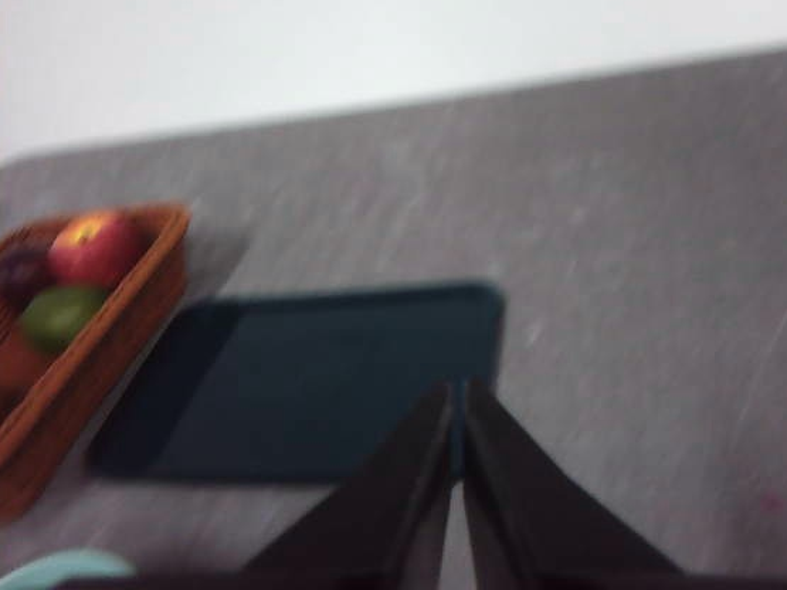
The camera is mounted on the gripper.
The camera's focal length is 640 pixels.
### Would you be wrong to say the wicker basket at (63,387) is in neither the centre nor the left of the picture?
yes

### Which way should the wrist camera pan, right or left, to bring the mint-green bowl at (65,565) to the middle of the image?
left

